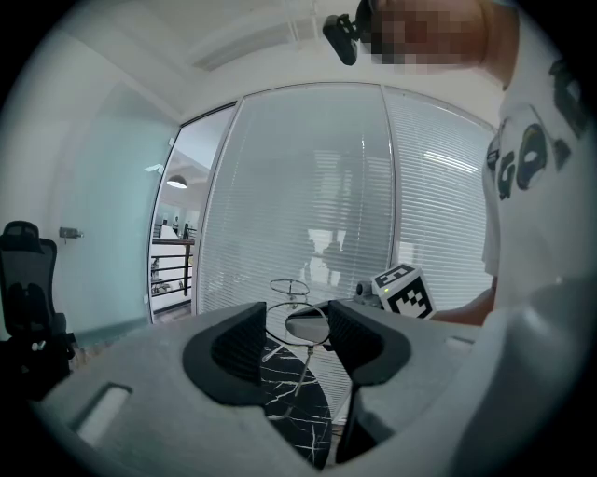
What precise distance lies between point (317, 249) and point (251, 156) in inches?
27.34

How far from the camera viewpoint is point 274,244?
0.71m

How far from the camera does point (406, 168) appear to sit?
0.57 metres

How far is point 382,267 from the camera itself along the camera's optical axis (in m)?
0.58

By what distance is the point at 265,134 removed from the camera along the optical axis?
77.8 cm

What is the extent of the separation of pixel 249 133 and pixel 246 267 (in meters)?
0.88

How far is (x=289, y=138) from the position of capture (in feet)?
2.41

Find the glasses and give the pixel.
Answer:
[298, 322]

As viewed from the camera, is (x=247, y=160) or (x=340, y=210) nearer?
(x=340, y=210)

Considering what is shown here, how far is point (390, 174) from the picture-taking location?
59.3 centimetres

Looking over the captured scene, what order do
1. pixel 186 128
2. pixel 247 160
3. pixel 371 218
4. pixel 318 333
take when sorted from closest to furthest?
pixel 318 333
pixel 371 218
pixel 247 160
pixel 186 128

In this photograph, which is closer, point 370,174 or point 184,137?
point 370,174

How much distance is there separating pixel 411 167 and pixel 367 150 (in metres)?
0.24

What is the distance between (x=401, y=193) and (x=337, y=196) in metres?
0.32

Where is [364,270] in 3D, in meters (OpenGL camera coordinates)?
(0.303, -0.159, -0.600)

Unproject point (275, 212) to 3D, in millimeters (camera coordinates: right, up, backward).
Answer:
(-116, 121, -721)

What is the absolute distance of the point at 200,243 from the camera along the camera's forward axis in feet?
2.71

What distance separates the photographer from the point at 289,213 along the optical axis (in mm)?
702
